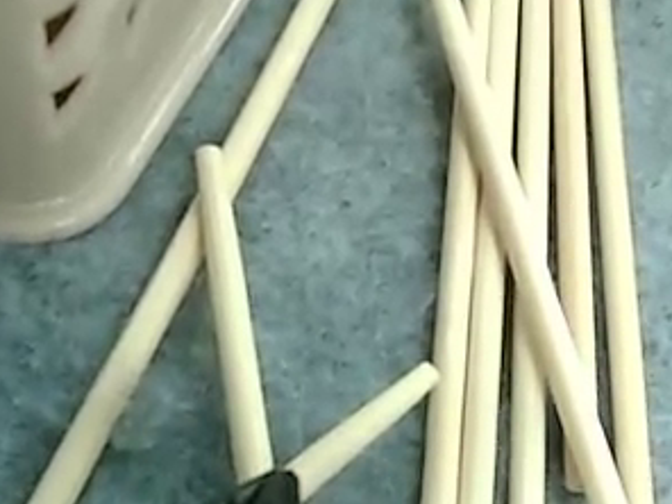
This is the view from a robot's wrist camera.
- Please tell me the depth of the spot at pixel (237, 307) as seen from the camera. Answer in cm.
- 17.7 cm or so.
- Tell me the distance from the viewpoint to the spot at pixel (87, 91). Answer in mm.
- Its depth is about 171 mm.
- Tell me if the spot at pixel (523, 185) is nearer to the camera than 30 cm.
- yes
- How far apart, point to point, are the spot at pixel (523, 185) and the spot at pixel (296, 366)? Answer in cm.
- About 5.9 cm, straight-line.
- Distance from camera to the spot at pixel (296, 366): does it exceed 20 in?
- no
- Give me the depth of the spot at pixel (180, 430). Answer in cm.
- Roughly 17.4 cm from the viewpoint.
